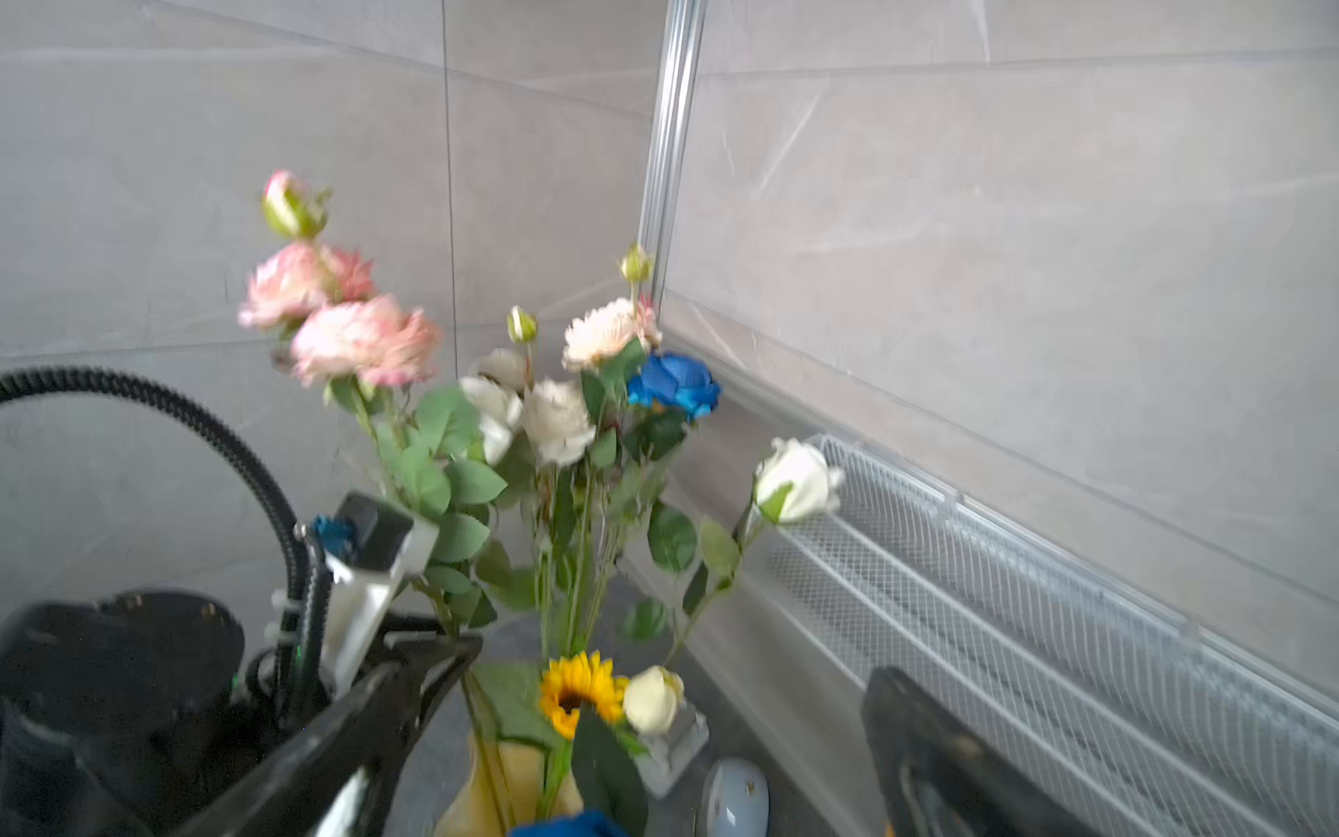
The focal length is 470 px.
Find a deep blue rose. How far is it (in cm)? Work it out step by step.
Location: (674, 383)
Opposite edges: (637, 374), (719, 396)
Apparent size = sqrt((719 - 637)^2 + (396 - 374)^2) = 85 px
True size: about 6.7 cm
Distance from the camera = focal length * true size / apparent size = 470 * 6.7 / 85 = 37.0 cm
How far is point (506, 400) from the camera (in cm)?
37.6
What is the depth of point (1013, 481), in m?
0.388
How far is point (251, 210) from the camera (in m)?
0.431
